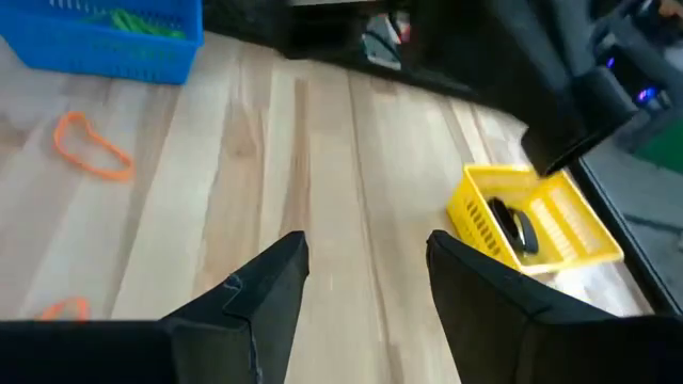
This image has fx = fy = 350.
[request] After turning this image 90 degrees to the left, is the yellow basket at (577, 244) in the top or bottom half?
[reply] top
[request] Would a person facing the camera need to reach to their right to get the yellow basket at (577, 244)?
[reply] no
